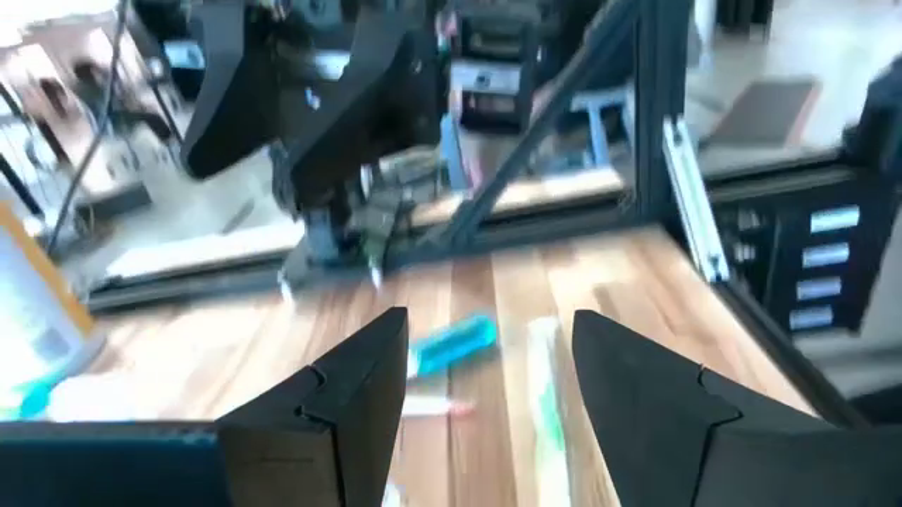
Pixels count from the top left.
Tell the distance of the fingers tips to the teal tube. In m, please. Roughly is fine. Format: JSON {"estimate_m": 0.26}
